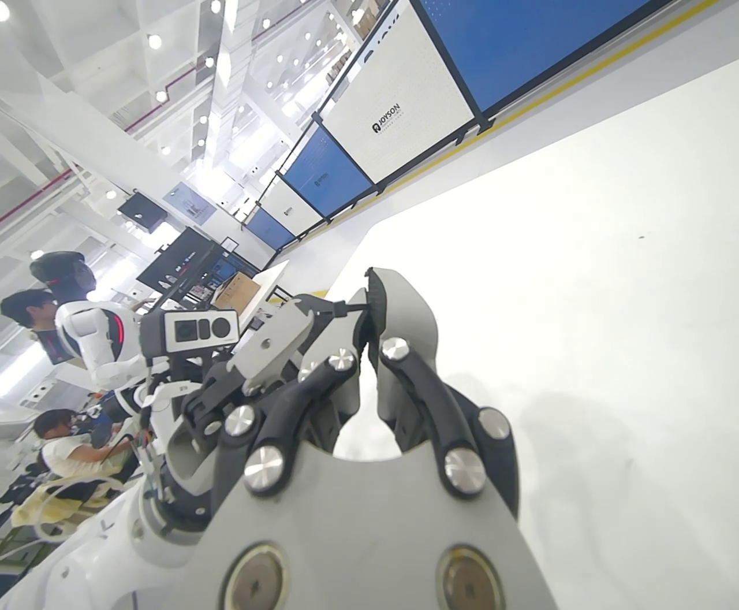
From where this photo was taken, how far away is point (275, 204)? Round it. Tell me briefly.

408 centimetres from the camera.

Tell me the distance between point (484, 427) and point (450, 344). Round it. Tell me briefly.

Looks like 23 centimetres.

Tell me how far into the scene point (582, 22) sits, measured from the camera. Round it. Tell me briefly.

Roughly 152 centimetres.

distance camera point (252, 182)
Round it. Tell me briefly.

That's 501 centimetres.

If you stretched a string from point (252, 182) straight to point (630, 69), how long would it be? Round it. Tell me briefly.

It comes to 544 centimetres.

is the camera less than 2.6 centimetres away from point (303, 589)

no

How far is point (582, 22) to point (275, 204)? Round it. Tell me briefly.

About 392 centimetres.

